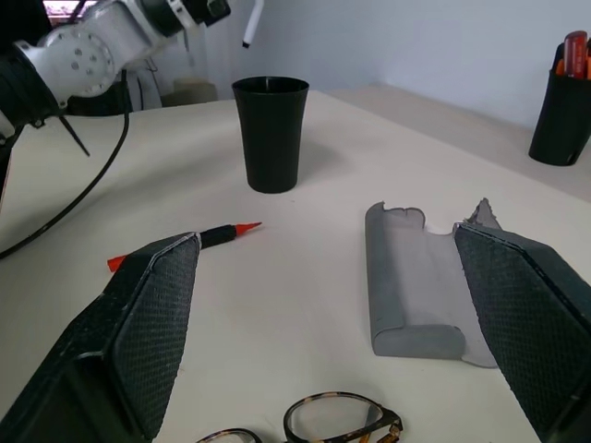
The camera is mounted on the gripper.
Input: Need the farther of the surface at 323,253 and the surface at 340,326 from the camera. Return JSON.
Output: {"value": "surface at 323,253"}
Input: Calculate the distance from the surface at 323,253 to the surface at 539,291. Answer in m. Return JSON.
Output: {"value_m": 0.255}
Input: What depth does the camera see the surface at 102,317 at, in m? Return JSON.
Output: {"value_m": 0.060}
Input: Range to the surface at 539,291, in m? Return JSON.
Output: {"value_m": 0.066}
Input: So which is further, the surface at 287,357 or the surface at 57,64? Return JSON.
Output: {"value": "surface at 57,64"}
